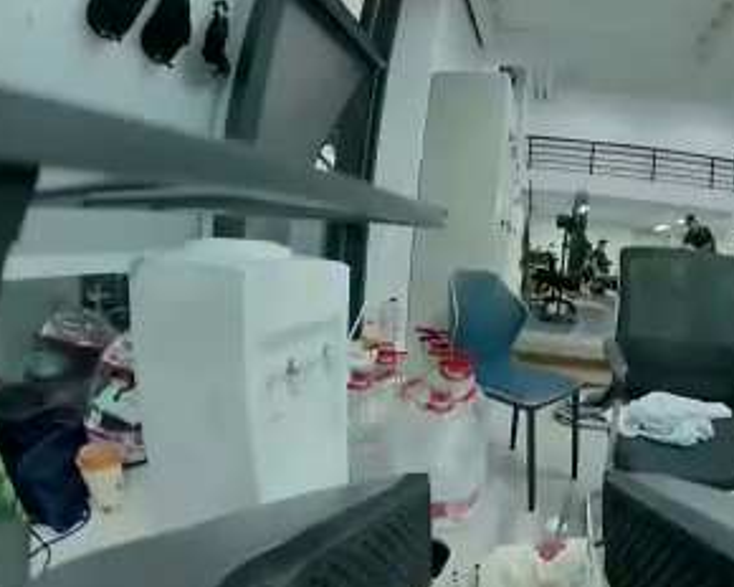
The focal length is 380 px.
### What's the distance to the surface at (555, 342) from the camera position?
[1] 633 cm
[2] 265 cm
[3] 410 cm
2

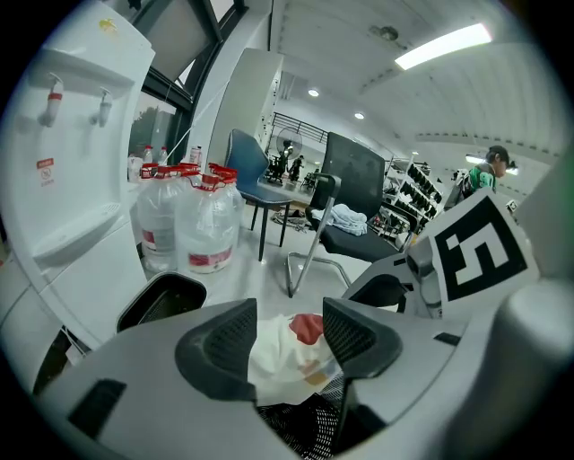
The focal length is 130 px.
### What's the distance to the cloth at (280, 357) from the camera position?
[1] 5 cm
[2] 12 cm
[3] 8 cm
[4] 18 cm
2

